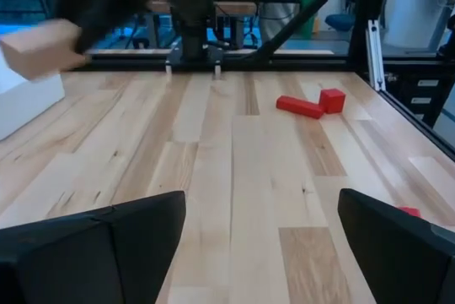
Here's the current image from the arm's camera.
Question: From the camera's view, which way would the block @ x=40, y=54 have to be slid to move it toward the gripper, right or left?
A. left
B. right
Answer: B.

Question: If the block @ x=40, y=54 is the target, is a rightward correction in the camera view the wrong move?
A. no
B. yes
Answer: B.

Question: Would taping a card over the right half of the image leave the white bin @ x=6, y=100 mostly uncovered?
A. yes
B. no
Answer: A.

